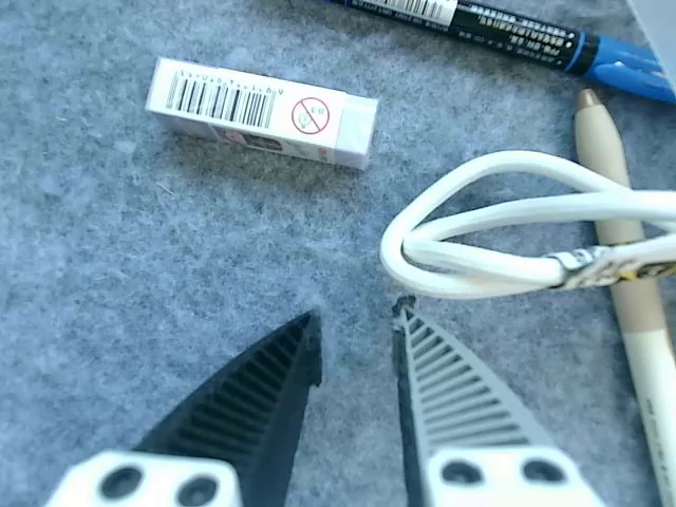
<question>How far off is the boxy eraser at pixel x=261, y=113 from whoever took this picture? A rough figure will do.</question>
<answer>5 inches</answer>
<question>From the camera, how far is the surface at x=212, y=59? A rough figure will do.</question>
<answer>6 inches</answer>
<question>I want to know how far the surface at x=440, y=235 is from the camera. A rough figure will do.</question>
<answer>5 inches</answer>
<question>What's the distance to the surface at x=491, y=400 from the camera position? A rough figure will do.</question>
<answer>4 inches</answer>
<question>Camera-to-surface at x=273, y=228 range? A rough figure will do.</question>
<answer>5 inches</answer>
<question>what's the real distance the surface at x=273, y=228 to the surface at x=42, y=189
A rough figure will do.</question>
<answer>3 inches</answer>
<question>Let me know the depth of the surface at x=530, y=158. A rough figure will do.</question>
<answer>5 inches</answer>
